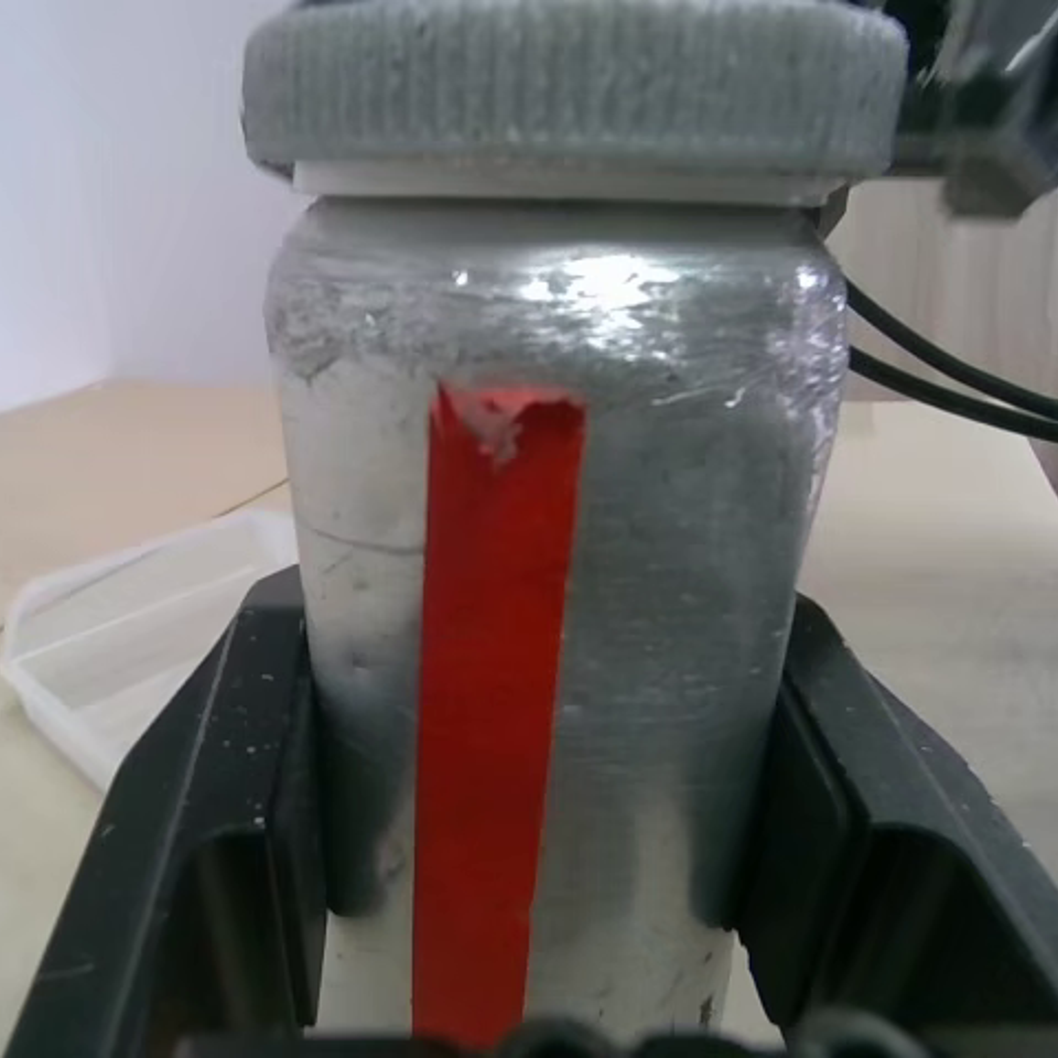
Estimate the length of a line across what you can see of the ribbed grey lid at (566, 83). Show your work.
Physical size ≈ 4.5 cm
Edges: (245, 77), (900, 90)
Apparent size = √((900 − 245)² + (90 − 77)²) = 655 px
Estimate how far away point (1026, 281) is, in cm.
81.5
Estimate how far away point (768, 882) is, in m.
0.071
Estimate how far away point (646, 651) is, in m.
0.061
